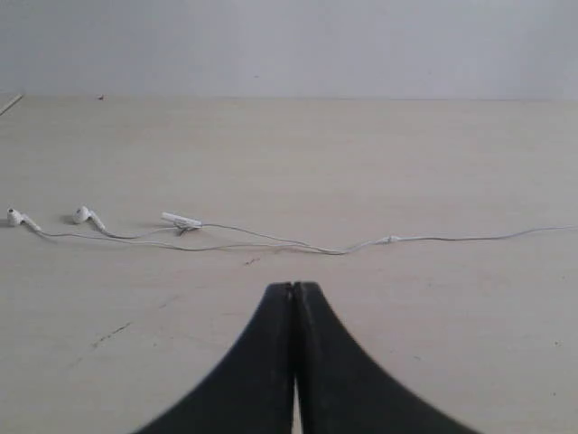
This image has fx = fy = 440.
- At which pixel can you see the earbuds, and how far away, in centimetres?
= (83, 215), 43 cm
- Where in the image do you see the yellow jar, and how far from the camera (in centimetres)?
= Can't see any yellow jar
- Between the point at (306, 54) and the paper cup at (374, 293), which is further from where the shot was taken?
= No paper cup in view
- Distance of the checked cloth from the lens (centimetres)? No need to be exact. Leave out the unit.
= Checked cloth not visible
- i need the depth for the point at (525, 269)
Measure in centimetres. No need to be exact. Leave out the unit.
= 38
